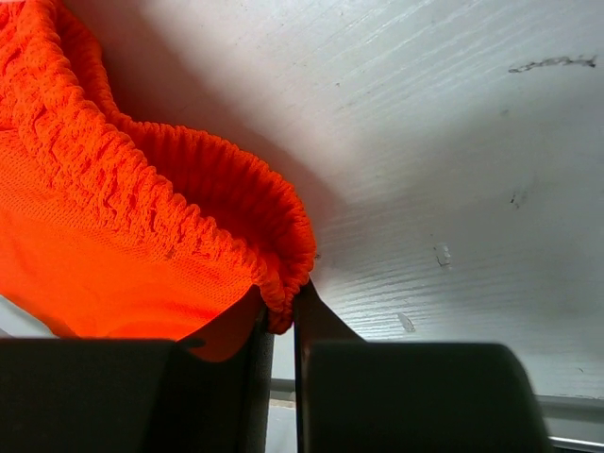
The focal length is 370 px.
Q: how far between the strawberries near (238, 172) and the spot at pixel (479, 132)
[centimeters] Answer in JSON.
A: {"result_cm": null}
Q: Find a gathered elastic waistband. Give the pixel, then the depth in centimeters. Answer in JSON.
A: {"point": [142, 180], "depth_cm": 10.4}
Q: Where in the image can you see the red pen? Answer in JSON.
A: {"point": null}
